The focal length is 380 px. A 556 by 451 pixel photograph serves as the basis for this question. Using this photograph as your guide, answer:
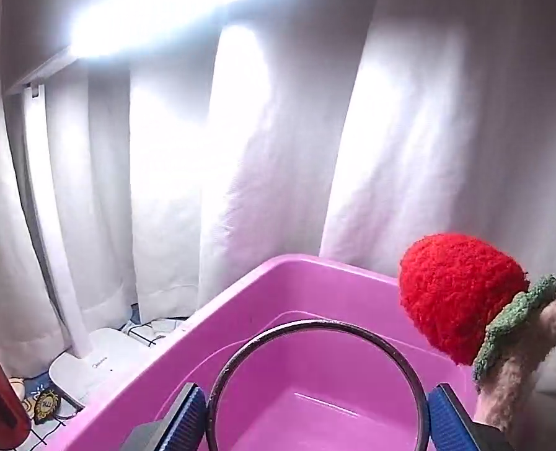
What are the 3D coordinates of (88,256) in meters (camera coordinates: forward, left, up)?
(0.488, 0.267, -0.034)

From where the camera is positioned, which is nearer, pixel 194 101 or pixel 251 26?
pixel 251 26

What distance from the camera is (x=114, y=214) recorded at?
54.1cm

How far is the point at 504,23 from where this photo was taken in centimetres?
25.2

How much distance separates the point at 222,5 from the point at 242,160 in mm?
149

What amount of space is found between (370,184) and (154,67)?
28.1 centimetres

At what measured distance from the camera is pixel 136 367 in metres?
0.250

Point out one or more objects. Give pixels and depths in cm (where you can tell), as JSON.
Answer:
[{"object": "headband", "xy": [553, 310], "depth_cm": 11.1}, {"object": "lit desk lamp", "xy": [186, 6]}, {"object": "thin dark ring bangle", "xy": [227, 372]}]

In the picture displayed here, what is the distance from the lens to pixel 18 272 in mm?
396

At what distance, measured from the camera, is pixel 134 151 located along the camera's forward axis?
0.446 meters

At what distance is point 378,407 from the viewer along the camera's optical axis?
405 millimetres

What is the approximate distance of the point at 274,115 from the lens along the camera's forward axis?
344 millimetres

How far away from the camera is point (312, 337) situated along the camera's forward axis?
1.394 ft

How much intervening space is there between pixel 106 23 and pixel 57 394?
45.2 cm

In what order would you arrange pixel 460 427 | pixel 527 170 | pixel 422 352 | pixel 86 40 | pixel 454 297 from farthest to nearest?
pixel 422 352, pixel 527 170, pixel 86 40, pixel 454 297, pixel 460 427

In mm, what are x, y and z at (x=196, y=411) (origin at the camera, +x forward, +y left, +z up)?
(98, 25, -52)

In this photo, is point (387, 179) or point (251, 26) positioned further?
point (387, 179)
